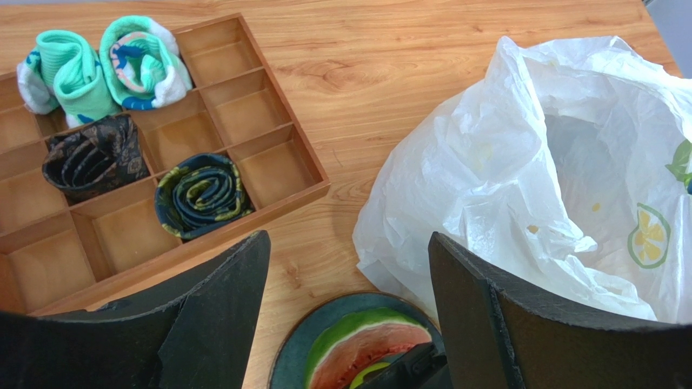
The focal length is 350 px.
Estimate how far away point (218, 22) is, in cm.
44.9
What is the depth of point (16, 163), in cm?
37.5
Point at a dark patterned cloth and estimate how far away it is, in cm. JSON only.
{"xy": [94, 163], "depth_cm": 36.0}
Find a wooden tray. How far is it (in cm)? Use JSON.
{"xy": [82, 249], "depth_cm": 34.6}
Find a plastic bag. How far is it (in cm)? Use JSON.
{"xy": [539, 169], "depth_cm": 26.3}
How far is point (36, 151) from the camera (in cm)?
37.3
